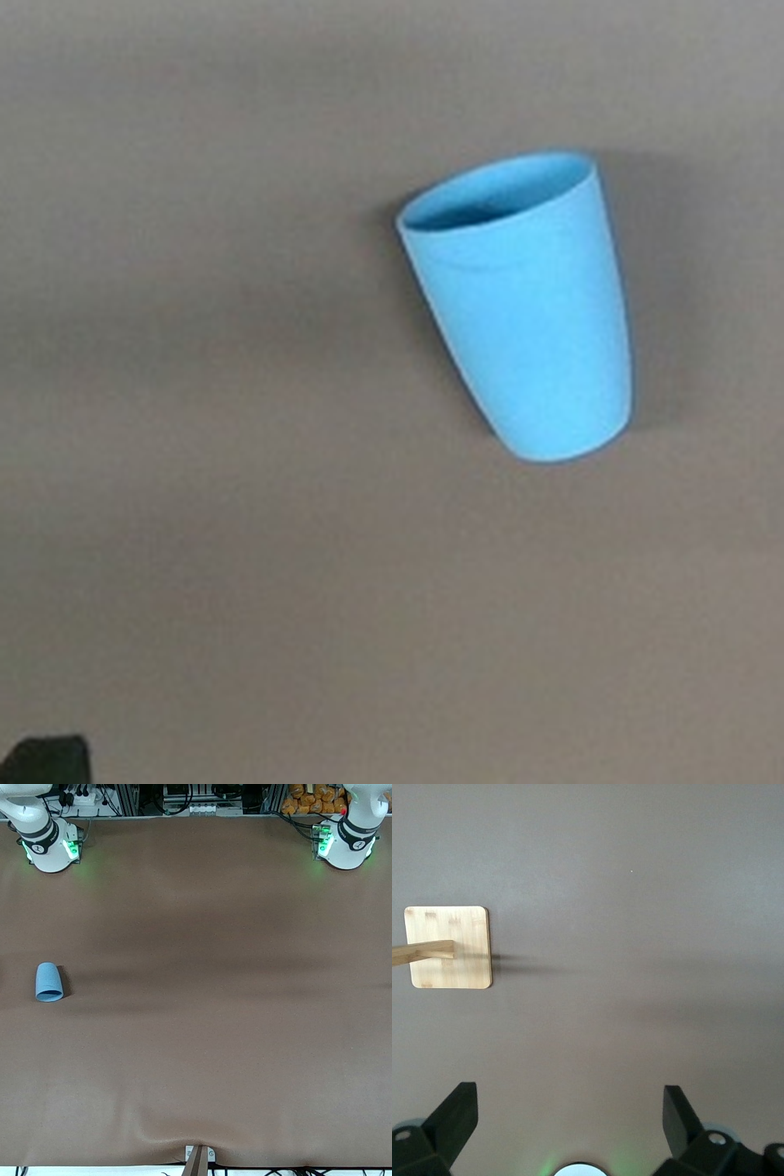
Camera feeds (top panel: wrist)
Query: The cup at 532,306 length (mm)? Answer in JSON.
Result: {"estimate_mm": 119}
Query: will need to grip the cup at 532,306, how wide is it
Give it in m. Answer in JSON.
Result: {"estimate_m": 0.073}
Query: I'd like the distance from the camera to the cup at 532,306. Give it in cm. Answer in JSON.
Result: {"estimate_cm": 49.3}
